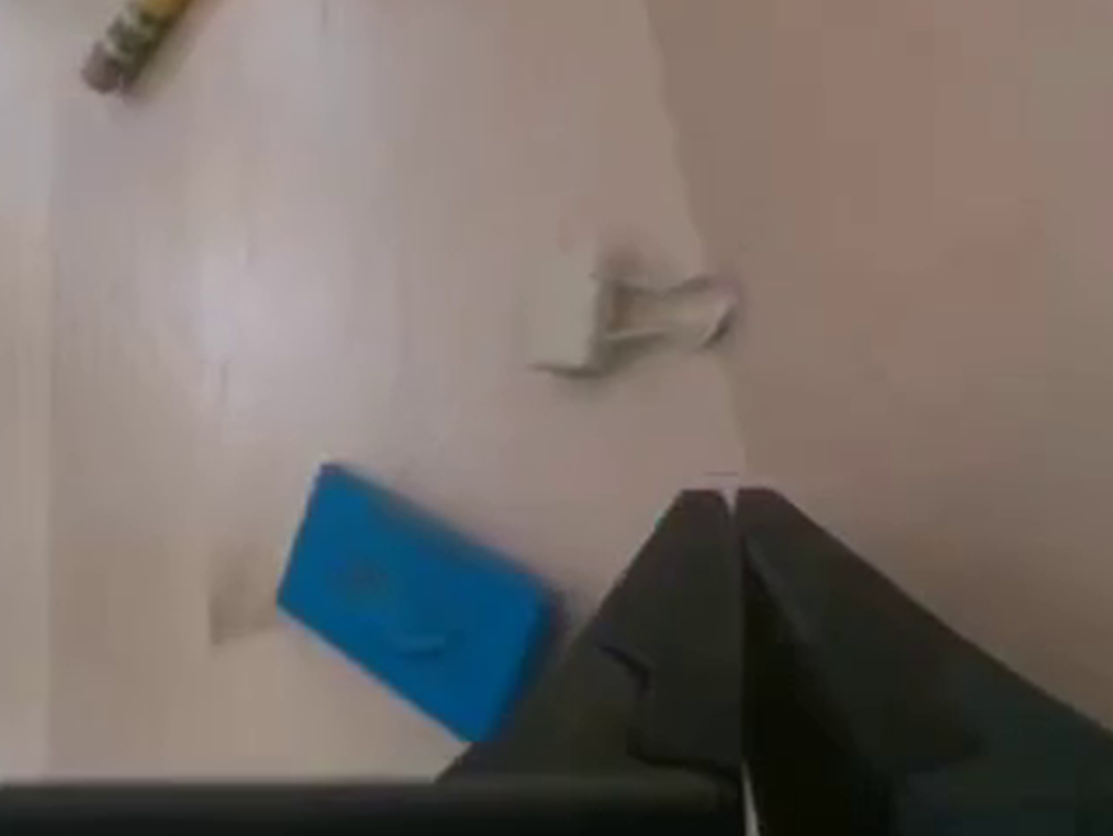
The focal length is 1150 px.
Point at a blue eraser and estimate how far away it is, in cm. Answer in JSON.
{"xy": [414, 599], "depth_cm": 14.1}
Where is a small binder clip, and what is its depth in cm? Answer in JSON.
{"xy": [631, 309], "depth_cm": 13.6}
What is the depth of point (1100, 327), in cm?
10.4
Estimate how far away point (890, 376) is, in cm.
11.6
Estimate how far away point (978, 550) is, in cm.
10.7
